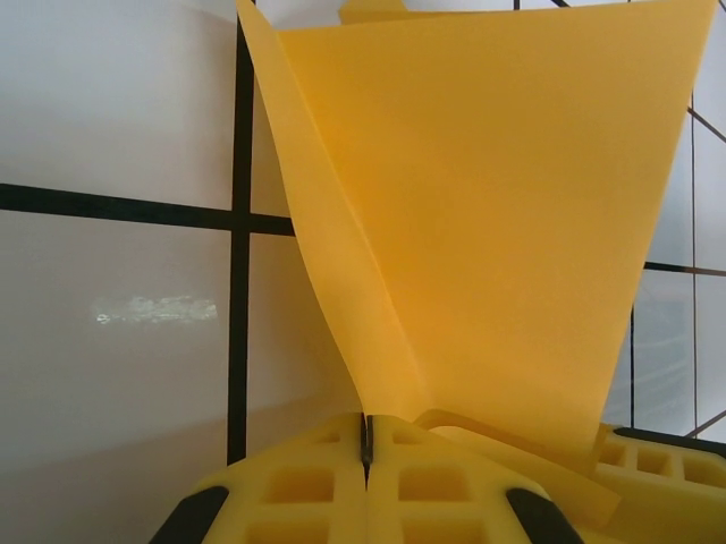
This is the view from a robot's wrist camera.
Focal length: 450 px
I wonder if the paper at (x=488, y=227) is further away from the camera than the spot at pixel (x=608, y=445). -> No.
What distance separates the spot at pixel (x=397, y=138) from the camera (centimeters)? Leave out the unit. -> 9.4
Please tell me the depth of the spot at pixel (x=475, y=380) as seen from the camera. I need it in centimeters. Leave out the unit. -> 11.4
